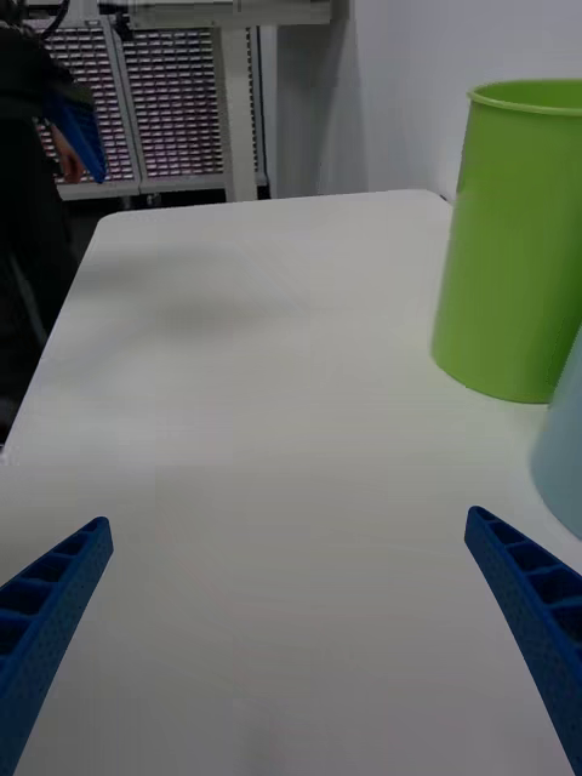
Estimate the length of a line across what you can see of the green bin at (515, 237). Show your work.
Real span ≈ 26.7 cm
Opposite edges: (496, 398), (545, 80)
Span in pixels = √((545 - 496)² + (398 - 80)²) = 322 px
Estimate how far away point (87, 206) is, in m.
3.425
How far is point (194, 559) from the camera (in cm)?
30.3
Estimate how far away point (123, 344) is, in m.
0.505
